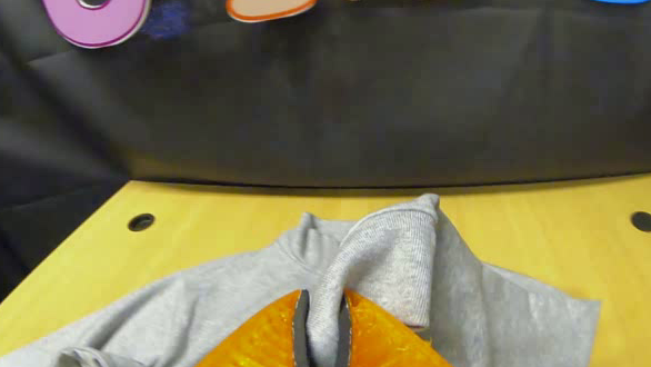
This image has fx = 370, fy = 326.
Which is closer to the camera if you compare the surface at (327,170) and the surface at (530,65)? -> surface at (530,65)
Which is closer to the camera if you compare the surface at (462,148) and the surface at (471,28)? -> surface at (471,28)
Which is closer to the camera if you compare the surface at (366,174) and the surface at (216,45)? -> surface at (216,45)
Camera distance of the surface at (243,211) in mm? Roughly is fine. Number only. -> 589
